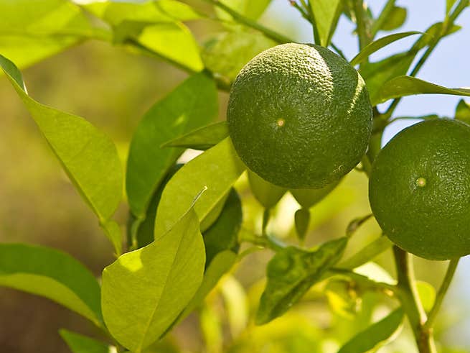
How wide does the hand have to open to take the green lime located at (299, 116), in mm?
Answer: about 58 mm
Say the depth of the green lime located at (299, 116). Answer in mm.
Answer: about 380 mm
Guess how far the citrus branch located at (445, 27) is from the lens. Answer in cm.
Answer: about 43 cm
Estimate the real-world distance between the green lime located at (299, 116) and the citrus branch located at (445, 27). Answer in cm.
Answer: about 9 cm
